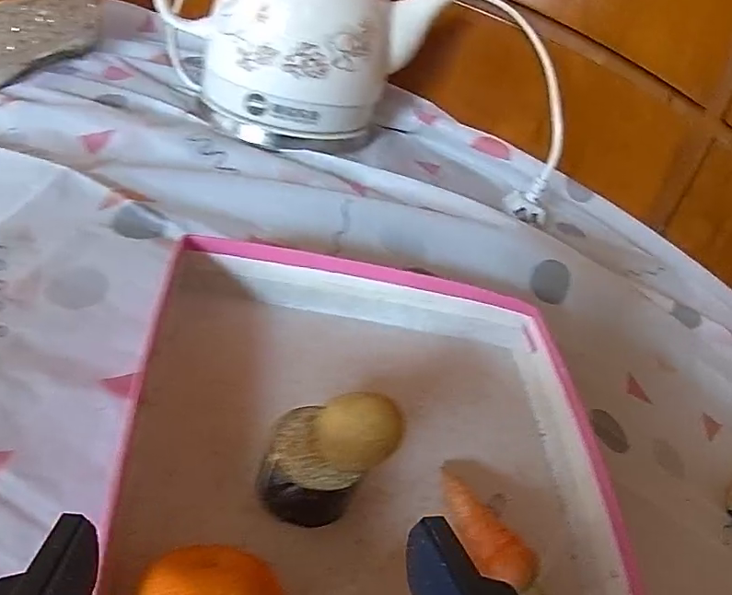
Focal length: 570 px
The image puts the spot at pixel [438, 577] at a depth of 0.09 m.
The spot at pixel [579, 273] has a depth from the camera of 0.37 m.
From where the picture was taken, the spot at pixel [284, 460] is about 0.17 m away.
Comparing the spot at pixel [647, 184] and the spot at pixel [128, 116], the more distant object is the spot at pixel [647, 184].
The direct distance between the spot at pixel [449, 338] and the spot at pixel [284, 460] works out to 0.14 m.
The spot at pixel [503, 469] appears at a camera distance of 0.24 m.
